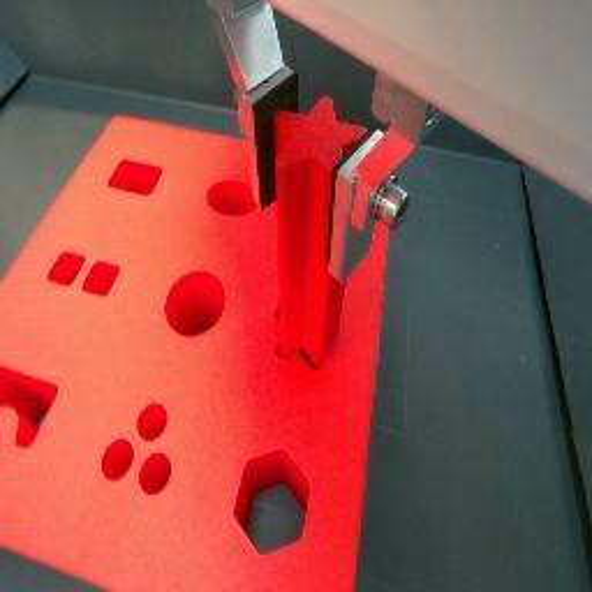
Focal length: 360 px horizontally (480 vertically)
Input: Please compute the straight-line distance between the surface at column 156, row 253 and the surface at column 348, row 179. Tell me briefly.
Output: Around 161 mm.
Input: Tell me how far it is between the surface at column 186, row 570 and the surface at column 49, row 560. Tell me briefly.
Output: I get 60 mm.
Input: Checking: how far is the surface at column 49, row 560 from my camera right now? Tell me briefly.
Output: Close to 156 mm.
